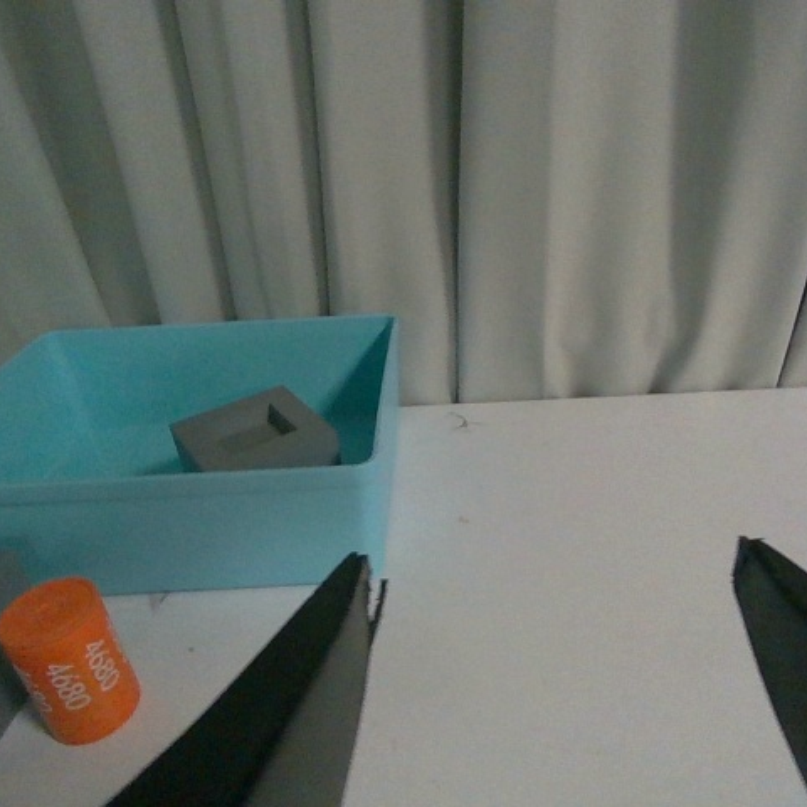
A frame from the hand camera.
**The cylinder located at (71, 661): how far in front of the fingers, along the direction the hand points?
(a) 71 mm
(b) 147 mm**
(b)

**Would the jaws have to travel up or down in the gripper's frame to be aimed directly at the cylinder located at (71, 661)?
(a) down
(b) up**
(a)

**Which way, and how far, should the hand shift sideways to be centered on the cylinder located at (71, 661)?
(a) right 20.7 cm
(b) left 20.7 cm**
(b)

